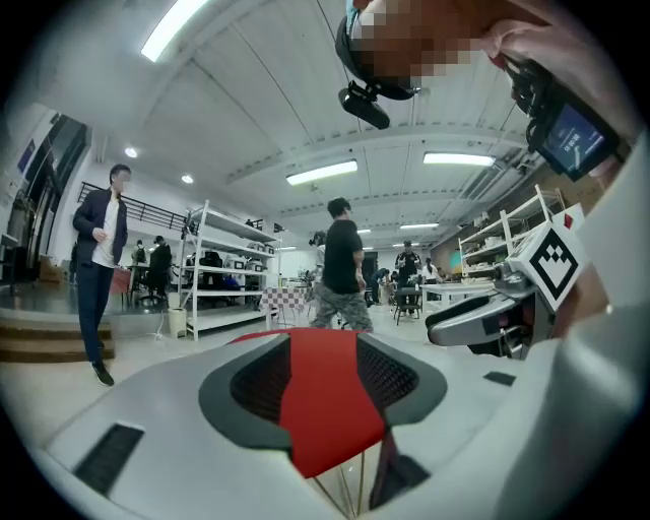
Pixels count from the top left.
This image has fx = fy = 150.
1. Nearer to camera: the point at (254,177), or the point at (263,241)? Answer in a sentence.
I'd say the point at (254,177).
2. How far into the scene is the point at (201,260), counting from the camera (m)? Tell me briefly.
Depth: 2.55 meters.
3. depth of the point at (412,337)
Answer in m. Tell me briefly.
About 2.08 meters.
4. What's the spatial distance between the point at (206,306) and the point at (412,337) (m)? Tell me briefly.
roughly 4.02 meters
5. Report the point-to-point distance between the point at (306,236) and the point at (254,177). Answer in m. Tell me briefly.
Around 3.22 meters, point to point.
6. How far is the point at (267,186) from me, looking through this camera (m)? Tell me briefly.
3.17 meters from the camera.
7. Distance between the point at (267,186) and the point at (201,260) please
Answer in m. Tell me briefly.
Around 2.11 meters, point to point.
